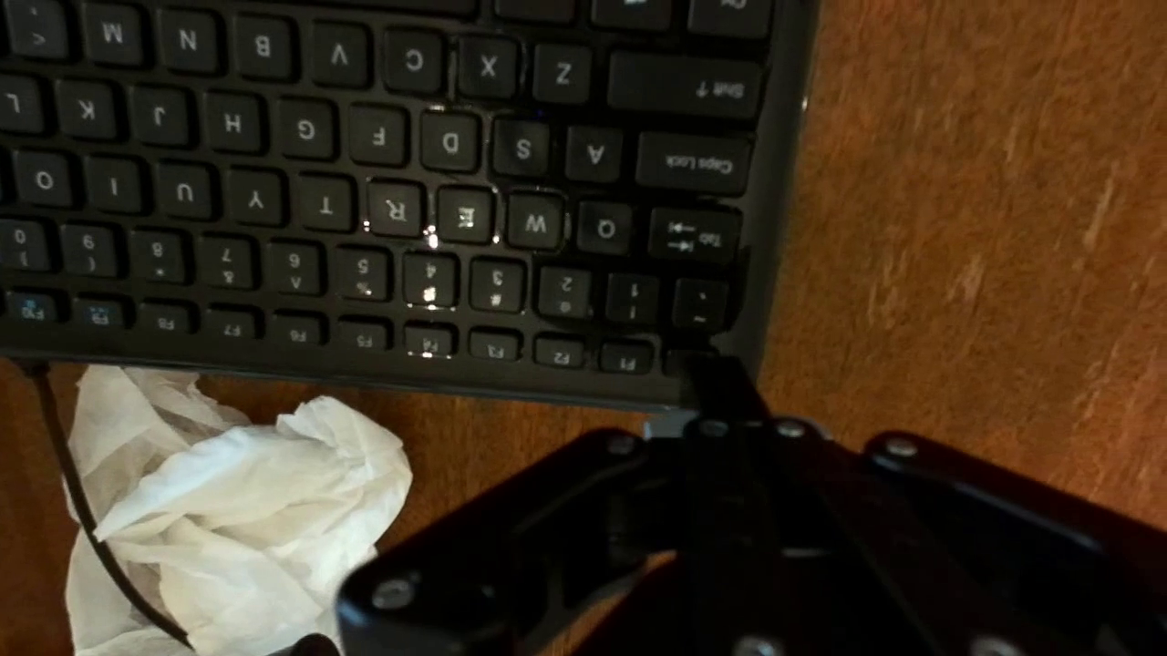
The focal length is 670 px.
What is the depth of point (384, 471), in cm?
21.9
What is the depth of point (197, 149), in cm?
17.8
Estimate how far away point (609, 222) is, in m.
0.18
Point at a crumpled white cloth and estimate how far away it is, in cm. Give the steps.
Location: (221, 505)
Edges: (86, 495), (374, 545)
Apparent span = sqrt((374 - 86)^2 + (545 - 495)^2) = 292 px
True span ≈ 10.1 cm
Depth = focal length * true span / apparent span = 670 * 10.1 / 292 = 23.2 cm
